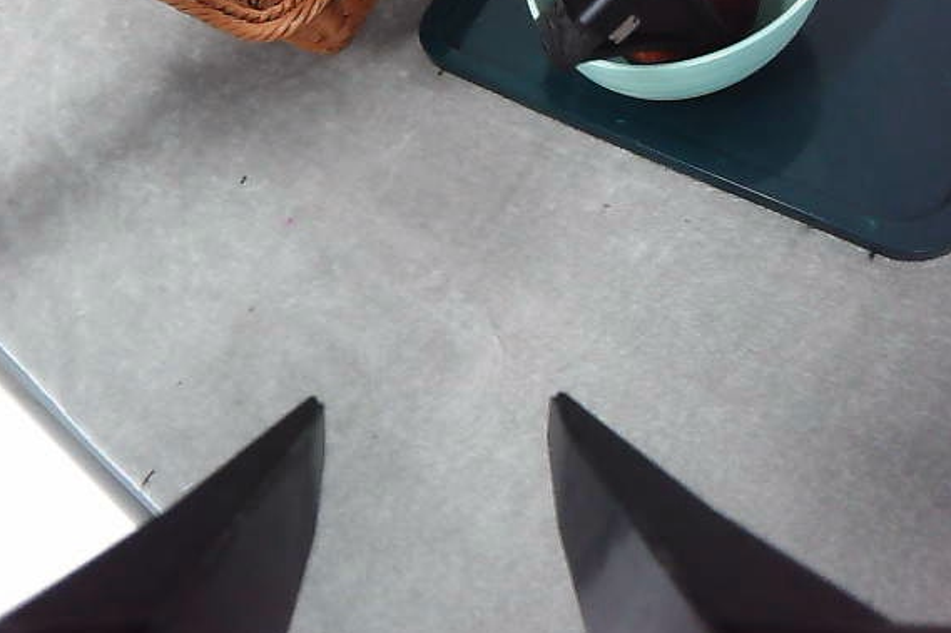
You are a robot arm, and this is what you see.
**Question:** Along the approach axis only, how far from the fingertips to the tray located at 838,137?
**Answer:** approximately 195 millimetres

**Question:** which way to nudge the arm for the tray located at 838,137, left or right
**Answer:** right

